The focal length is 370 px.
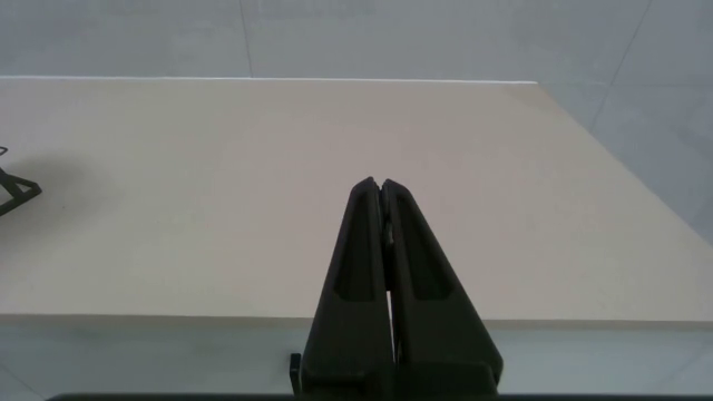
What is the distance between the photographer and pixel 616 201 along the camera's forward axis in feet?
1.500

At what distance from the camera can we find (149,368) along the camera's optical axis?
418 millimetres

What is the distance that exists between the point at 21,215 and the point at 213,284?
0.915ft

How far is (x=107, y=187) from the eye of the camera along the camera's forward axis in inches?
18.46

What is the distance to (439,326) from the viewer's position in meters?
0.068

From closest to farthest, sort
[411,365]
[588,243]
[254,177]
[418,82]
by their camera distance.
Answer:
[411,365] < [588,243] < [254,177] < [418,82]

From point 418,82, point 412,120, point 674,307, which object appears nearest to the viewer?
point 674,307

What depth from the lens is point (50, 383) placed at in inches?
18.34

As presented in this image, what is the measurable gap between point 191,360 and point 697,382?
0.591 metres

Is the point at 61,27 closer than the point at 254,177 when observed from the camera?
No

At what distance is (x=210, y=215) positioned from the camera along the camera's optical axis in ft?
1.410

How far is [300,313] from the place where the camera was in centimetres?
33.6

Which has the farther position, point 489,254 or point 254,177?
point 254,177

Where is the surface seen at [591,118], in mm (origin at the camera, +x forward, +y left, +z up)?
(839, -558, 196)

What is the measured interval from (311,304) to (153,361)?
21.2 centimetres

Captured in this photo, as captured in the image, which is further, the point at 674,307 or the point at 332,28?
the point at 332,28

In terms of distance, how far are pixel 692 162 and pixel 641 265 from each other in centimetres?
81.3

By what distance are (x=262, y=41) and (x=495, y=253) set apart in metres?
0.611

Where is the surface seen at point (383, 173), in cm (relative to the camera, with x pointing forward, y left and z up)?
(49.0, -4.1, 3.8)

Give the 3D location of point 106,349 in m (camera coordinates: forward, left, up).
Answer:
(0.382, 0.263, -0.157)

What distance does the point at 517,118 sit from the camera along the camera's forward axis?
0.606 meters

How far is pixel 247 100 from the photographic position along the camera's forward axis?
64.5cm

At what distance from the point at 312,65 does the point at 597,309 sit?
2.152 feet
